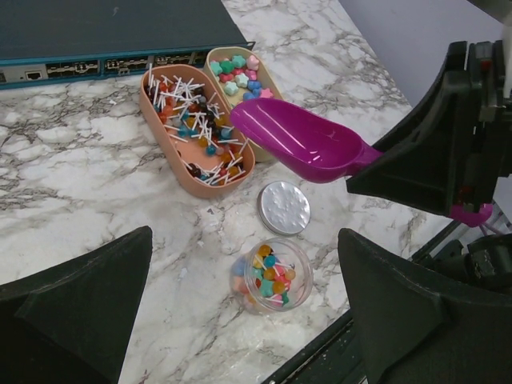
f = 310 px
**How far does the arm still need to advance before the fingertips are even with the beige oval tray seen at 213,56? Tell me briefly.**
About 38.9 cm.

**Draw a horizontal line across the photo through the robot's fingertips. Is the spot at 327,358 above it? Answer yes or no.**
No.

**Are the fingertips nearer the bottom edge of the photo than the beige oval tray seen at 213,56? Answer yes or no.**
Yes.

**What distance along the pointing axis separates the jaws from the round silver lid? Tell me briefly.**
Around 19.7 cm to go.

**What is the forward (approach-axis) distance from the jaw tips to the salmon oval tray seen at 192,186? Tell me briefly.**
Still 17.9 cm.

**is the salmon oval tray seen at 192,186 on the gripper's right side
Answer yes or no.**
No

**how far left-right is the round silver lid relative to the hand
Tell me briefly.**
Approximately 4.3 cm right.

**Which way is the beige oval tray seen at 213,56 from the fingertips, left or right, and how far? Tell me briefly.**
Roughly 6.2 cm left for the beige oval tray seen at 213,56.

